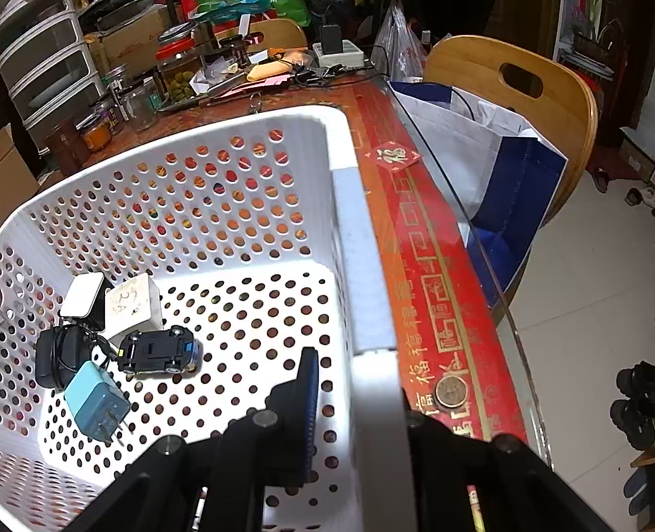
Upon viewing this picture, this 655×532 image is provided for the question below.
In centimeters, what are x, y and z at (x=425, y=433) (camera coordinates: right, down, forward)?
(2.6, 4.5, 7.4)

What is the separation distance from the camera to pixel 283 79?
51.4 cm

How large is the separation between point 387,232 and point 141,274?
0.693ft

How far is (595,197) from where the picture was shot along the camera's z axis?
51.51 inches

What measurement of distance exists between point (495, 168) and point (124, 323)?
49.2 centimetres

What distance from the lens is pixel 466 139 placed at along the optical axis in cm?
41.5

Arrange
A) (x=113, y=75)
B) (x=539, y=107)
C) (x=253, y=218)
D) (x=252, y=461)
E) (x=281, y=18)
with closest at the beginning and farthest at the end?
1. (x=252, y=461)
2. (x=253, y=218)
3. (x=539, y=107)
4. (x=113, y=75)
5. (x=281, y=18)

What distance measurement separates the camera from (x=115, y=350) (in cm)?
19.9

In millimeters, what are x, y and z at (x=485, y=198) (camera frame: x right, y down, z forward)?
(254, -111, 458)

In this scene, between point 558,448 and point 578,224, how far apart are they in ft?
3.563

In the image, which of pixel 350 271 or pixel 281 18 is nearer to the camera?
pixel 350 271

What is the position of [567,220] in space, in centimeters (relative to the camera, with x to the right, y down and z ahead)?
(117.6, -23.5, 121.4)

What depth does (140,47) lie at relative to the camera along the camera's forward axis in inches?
29.14

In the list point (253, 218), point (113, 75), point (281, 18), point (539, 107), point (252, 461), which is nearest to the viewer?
point (252, 461)

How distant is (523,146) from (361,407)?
1.536 ft

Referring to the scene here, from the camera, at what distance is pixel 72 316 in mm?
204

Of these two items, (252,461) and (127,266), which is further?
(127,266)

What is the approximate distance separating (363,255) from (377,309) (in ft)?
0.058

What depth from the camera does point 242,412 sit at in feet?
0.569

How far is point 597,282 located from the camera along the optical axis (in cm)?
99.3

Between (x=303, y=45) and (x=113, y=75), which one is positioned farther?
(x=303, y=45)

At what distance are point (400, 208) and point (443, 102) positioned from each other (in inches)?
16.02

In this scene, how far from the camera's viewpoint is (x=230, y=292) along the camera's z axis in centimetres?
23.4
